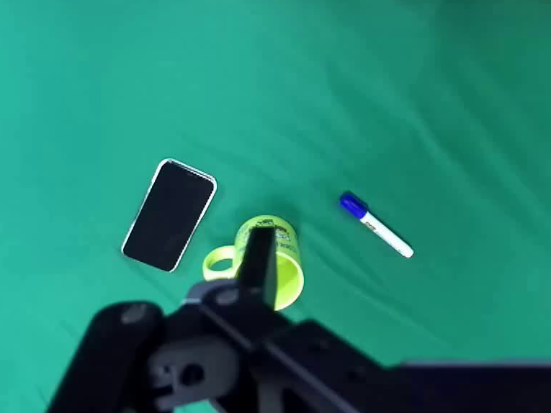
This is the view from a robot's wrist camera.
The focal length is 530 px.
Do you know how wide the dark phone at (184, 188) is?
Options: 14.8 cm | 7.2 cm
7.2 cm
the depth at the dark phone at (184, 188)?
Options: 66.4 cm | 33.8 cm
66.4 cm
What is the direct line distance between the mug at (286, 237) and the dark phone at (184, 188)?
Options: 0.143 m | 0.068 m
0.143 m
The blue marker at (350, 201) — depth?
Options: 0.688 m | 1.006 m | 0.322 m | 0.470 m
0.688 m
